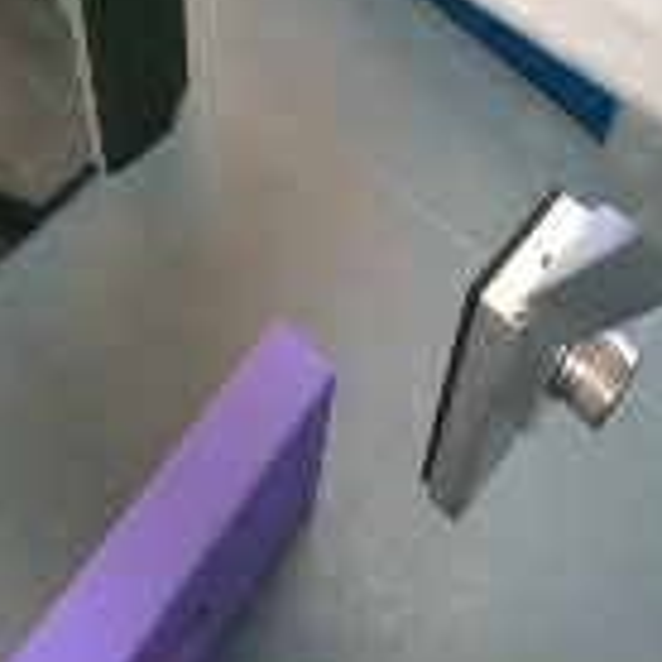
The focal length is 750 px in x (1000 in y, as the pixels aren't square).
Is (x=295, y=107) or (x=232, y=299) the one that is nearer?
(x=232, y=299)

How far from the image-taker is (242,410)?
0.180 metres

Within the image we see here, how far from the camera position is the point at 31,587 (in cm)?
20.5

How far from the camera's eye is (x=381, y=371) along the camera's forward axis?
0.833ft

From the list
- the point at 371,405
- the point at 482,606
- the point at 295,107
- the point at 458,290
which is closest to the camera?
the point at 482,606

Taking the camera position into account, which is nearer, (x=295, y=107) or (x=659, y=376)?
(x=659, y=376)

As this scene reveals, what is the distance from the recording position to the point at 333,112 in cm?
30.9

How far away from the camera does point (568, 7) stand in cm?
7.4

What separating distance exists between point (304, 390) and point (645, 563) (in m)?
0.119

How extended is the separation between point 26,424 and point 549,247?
177 mm

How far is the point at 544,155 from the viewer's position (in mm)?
310

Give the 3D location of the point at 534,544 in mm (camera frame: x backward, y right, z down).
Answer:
(-231, 61, 49)

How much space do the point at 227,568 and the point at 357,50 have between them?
202 millimetres

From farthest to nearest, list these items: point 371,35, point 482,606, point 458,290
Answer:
point 371,35 → point 458,290 → point 482,606

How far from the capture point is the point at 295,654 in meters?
0.206

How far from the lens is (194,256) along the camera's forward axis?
0.879ft

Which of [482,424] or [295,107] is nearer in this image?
[482,424]

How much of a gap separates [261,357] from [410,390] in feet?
0.257

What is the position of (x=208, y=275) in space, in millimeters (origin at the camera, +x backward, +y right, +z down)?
(-264, -44, -14)

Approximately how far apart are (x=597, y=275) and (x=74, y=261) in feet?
0.677

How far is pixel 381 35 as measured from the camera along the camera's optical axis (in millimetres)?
334

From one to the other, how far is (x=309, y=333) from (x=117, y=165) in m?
0.107

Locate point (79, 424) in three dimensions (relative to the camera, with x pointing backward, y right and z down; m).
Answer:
(-0.232, -0.081, 0.022)
